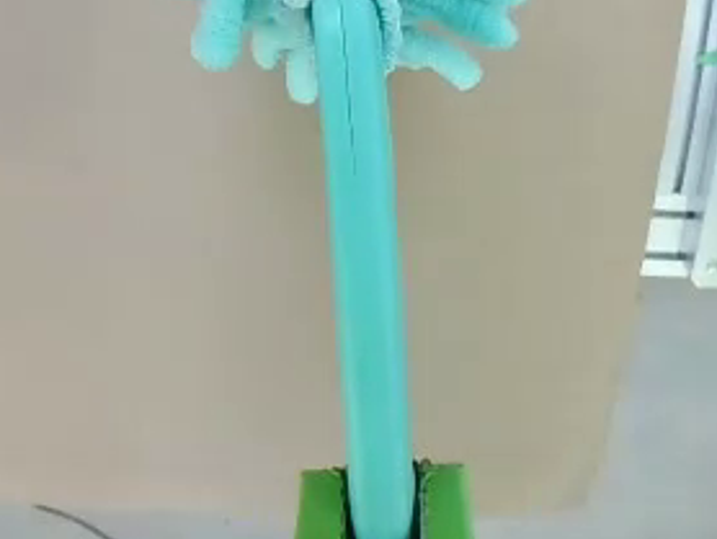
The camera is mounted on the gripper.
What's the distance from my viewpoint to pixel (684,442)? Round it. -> Its depth is about 156 centimeters.
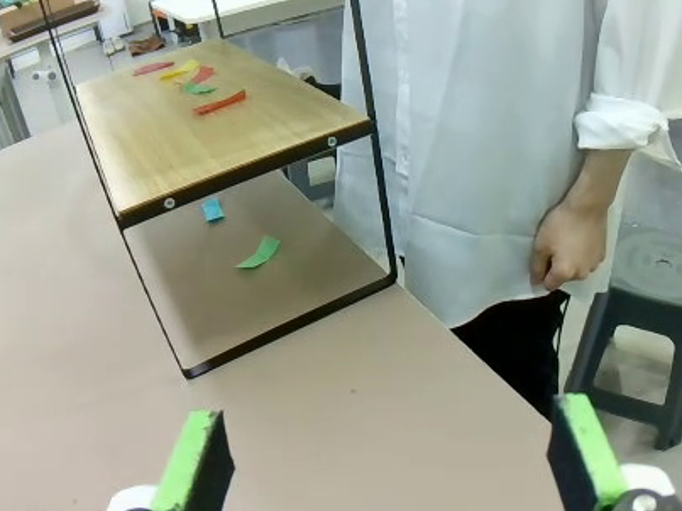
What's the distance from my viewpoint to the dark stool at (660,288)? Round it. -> Its depth is about 111 centimeters.
